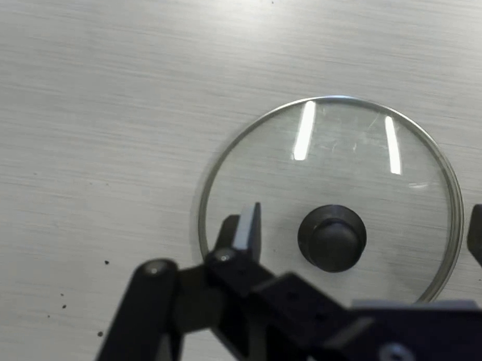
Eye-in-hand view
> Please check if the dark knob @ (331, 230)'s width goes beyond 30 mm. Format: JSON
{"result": true}
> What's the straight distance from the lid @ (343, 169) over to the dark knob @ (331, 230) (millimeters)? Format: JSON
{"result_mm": 72}
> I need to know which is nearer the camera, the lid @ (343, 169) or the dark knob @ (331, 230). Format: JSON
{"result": "dark knob"}
